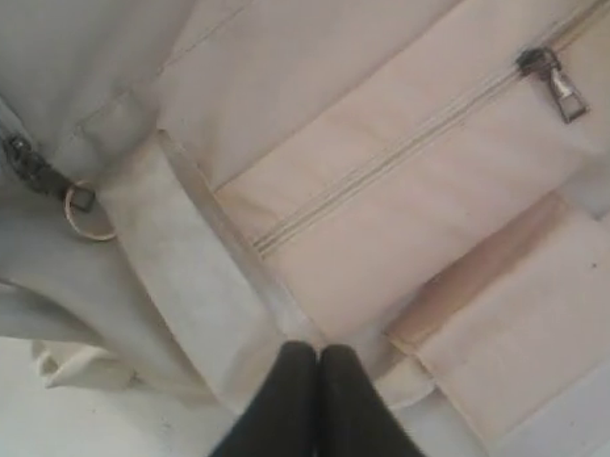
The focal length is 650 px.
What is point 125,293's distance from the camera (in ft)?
0.980

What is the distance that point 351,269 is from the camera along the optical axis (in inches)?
11.15

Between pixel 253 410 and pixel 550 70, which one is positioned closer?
pixel 253 410

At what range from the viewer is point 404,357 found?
301 millimetres

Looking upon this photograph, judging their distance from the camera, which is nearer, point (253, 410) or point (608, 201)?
point (253, 410)

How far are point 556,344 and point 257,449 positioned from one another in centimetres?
24.5

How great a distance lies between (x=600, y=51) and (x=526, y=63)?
1.16 inches

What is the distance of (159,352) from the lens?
0.301m

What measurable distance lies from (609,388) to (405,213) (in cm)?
12.0

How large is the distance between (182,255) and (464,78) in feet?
0.472

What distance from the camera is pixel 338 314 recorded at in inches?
11.37

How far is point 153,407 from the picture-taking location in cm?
35.9

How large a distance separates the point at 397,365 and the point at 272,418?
0.725ft

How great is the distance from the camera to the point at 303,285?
11.18 inches

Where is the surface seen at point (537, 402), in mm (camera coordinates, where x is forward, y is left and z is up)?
(292, -104, -78)

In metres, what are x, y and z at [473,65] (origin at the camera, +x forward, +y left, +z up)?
(0.270, -0.071, 0.069)

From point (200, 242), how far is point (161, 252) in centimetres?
2.0

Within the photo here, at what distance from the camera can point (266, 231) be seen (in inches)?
11.23

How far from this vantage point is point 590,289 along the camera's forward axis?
0.961ft

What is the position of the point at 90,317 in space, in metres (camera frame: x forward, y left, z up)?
(0.289, 0.095, -0.039)

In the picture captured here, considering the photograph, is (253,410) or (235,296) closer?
(253,410)
